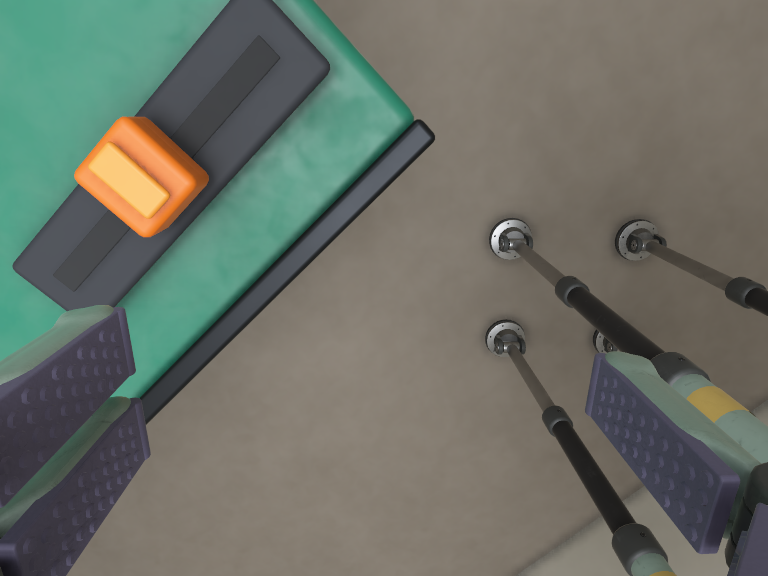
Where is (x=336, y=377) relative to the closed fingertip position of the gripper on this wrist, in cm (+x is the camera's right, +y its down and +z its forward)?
(-11.7, 20.3, 110.5)

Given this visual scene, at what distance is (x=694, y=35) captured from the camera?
3.274 feet

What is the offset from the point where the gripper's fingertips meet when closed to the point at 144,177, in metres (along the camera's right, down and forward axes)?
(-0.134, -0.089, 0.149)

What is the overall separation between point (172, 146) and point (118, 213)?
0.052 m

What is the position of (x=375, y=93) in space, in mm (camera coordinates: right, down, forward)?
(-6, -132, 329)

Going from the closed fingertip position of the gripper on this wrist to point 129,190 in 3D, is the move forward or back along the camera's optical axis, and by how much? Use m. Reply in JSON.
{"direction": "forward", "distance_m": 0.151}

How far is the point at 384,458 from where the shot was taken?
4.338 ft

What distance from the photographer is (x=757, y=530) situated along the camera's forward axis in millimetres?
74

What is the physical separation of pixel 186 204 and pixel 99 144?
5.7cm

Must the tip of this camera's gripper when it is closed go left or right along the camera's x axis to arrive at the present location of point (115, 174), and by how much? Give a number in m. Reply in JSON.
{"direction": "left", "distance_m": 0.150}

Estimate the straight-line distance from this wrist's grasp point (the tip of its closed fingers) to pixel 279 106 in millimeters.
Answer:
239

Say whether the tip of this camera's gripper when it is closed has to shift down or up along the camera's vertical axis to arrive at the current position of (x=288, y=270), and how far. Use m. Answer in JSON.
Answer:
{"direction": "up", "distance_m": 0.038}

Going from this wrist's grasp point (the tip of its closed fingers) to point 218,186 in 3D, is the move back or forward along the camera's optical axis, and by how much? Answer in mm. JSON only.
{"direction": "forward", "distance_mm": 198}

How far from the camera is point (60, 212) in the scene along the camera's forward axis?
33.0cm

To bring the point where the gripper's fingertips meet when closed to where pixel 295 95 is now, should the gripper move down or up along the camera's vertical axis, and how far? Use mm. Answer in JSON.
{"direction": "up", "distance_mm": 149}

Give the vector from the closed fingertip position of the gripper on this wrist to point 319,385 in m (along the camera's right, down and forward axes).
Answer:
(-0.161, 0.225, 1.111)

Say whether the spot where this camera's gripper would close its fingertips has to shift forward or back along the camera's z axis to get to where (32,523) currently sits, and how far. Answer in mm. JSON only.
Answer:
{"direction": "back", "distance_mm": 41}

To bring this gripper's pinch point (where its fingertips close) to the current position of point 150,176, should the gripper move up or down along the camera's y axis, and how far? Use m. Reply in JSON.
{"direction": "up", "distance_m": 0.090}

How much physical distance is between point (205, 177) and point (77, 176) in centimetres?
7.1

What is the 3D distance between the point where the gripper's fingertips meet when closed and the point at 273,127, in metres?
0.238
